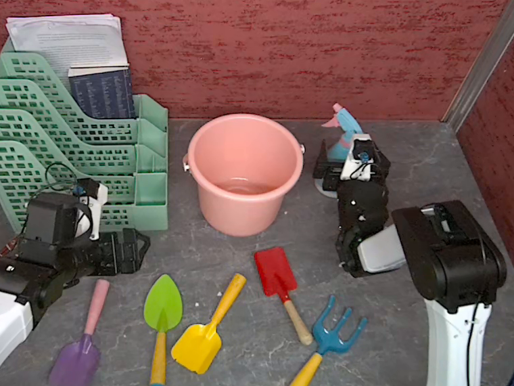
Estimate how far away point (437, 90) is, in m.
1.198
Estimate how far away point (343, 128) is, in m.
0.986
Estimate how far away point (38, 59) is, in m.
0.980
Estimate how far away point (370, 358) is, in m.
0.869
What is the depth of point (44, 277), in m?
0.578
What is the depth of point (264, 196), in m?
0.872
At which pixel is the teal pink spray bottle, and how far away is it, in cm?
(343, 118), 98.1 cm
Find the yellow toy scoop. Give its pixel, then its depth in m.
(196, 348), 0.869 m
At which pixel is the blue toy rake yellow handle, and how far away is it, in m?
(328, 342), 0.886 m
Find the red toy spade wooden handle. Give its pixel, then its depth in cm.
(278, 278), 96.2 cm
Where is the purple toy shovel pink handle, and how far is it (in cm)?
(72, 366), 85.0 cm
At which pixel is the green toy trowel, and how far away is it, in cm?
(163, 301), 92.7 cm
